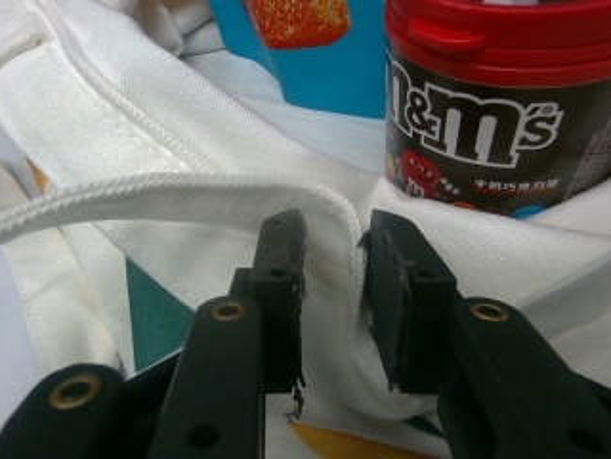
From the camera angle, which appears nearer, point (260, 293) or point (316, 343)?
point (260, 293)

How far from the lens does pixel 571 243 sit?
8.8 cm

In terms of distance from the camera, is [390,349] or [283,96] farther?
[283,96]

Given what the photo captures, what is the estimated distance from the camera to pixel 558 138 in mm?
94

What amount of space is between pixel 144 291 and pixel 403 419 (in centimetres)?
6.6

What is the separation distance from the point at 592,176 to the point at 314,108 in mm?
113

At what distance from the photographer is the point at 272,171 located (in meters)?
0.098

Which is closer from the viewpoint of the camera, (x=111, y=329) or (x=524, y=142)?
(x=524, y=142)

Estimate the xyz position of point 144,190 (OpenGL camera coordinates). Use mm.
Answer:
(-31, 7, -78)

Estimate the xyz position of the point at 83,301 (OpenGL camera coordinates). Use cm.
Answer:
(-7.4, -2.4, -13.6)

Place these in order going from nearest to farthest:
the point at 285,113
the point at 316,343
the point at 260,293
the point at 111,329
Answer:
the point at 260,293 < the point at 316,343 < the point at 111,329 < the point at 285,113

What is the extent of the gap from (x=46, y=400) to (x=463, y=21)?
0.093 metres

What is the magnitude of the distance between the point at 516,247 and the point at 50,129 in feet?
0.404

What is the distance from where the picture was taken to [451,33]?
8.2cm

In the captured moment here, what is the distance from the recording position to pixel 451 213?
0.109 meters

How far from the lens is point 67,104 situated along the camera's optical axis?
117 millimetres

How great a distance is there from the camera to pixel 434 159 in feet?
0.355

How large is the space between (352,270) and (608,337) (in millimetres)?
54

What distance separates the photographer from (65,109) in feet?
0.382

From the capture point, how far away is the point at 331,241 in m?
0.095

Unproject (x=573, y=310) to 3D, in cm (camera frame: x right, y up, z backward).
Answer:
(5.4, -1.6, -8.5)

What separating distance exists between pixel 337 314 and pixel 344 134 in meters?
0.100

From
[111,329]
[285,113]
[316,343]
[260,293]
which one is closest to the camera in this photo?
[260,293]
